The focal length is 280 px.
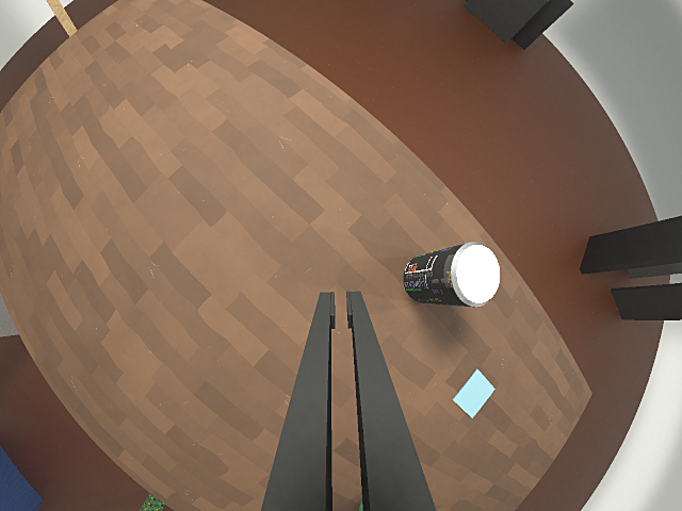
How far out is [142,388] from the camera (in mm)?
276

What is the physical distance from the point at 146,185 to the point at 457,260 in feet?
1.302

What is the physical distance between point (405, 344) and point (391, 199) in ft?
0.652

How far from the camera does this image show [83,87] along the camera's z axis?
0.292 meters

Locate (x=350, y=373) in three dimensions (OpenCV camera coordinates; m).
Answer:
(0.012, 0.151, 0.335)

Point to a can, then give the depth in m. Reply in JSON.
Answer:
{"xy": [454, 276], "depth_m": 0.246}

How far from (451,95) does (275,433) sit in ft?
6.613

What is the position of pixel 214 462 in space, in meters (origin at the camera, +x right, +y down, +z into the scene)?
(-0.175, 0.287, 0.281)

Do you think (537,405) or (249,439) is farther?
(537,405)

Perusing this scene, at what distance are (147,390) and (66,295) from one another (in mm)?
190

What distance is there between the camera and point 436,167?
4.778 feet

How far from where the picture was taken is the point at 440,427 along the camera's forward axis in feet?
1.147

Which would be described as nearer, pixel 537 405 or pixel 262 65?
pixel 262 65

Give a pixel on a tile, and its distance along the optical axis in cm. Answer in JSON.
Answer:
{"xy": [474, 394], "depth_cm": 36.4}

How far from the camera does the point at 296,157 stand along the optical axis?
35.5 cm

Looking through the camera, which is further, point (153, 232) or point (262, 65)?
point (262, 65)

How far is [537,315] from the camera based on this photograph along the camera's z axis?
409 mm

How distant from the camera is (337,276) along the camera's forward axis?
1.138 feet

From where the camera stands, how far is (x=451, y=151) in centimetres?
149.6
